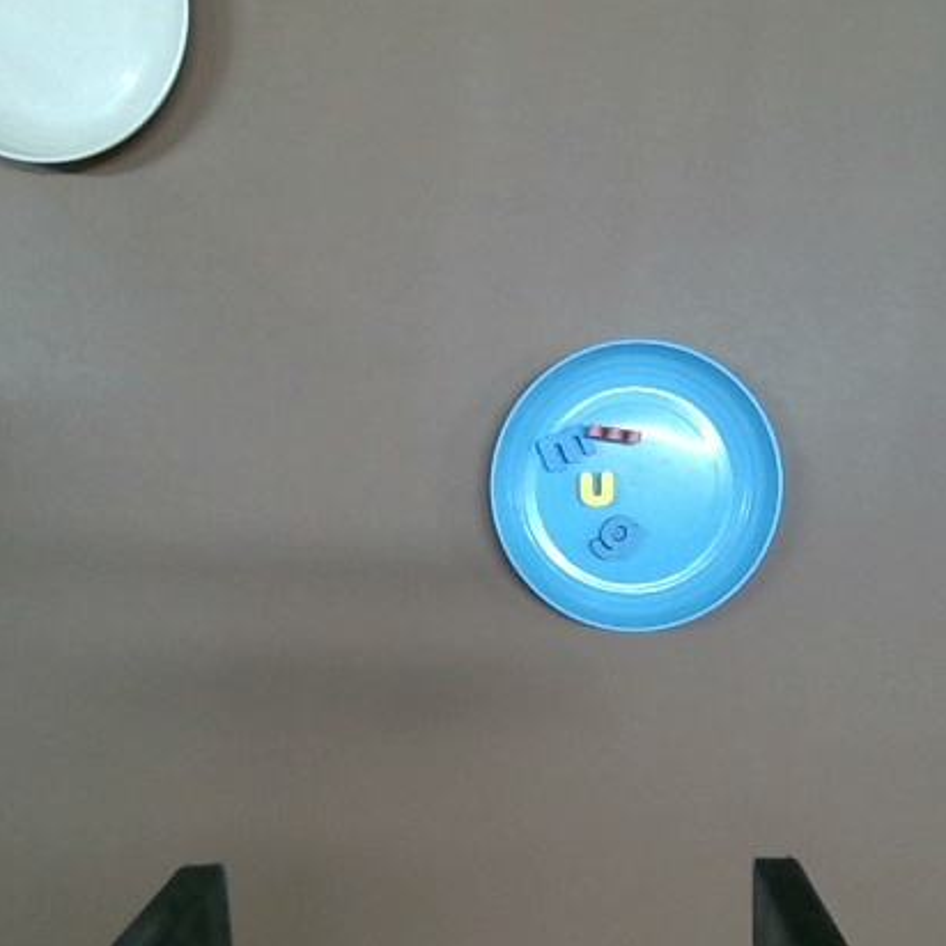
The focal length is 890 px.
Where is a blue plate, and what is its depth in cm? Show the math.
Position in the image: (634, 467)
Edge pixels: (490, 485), (781, 485)
Size in pixels = 781 − 490 = 291 px
Real size ≈ 19.7 cm
Depth = focal length × real size ÷ size in pixels = 890 × 19.7 ÷ 291 = 60.3 cm
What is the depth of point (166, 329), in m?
0.616
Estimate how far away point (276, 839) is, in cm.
65.7
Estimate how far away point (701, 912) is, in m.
0.659
